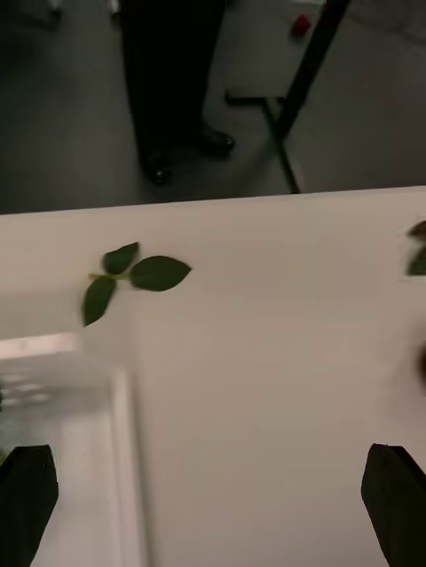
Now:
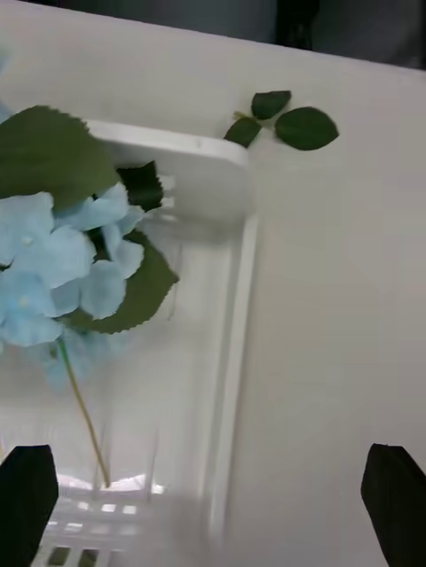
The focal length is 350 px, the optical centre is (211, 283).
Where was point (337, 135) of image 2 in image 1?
[190, 269]
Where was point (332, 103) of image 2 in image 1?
[179, 242]
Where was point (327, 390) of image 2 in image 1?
[248, 529]
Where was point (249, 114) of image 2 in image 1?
[103, 273]
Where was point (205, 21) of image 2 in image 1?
[90, 164]
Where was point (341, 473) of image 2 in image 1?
out of view
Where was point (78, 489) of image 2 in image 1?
out of view
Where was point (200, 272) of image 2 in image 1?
[82, 445]
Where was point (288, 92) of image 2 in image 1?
[137, 244]
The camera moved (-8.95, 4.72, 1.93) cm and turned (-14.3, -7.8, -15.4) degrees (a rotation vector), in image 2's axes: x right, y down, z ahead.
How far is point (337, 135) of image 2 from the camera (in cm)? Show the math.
Same point in image 1: (190, 269)
Lens distortion: small
With the camera's turn undone = (190, 269) rotated by (14.3, 7.8, 15.4) degrees = (254, 181)
Parallax in x = 254 - 337 = -83 px
Pixels from centre = 254 - 211 = 43 px
Depth = (focal length · move right - pixels from centre · move ahead) / parallax = (350 · (-8.95) - 43 · 1.93) / (-83) = (-3132.5 - 82.99) / (-83) = -3215.49 / (-83) = 38.7 cm
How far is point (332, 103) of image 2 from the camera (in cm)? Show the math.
Same point in image 1: (179, 242)
Lens distortion: small
With the camera's turn undone = (179, 242) rotated by (14.3, 7.8, 15.4) degrees = (251, 149)
Parallax in x = 251 - 332 = -81 px
Pixels from centre = 251 - 211 = 40 px
Depth = (focal length · move right - pixels from centre · move ahead) / parallax = (350 · (-8.95) - 40 · 1.93) / (-81) = (-3132.5 - 77.2) / (-81) = -3209.7 / (-81) = 39.6 cm
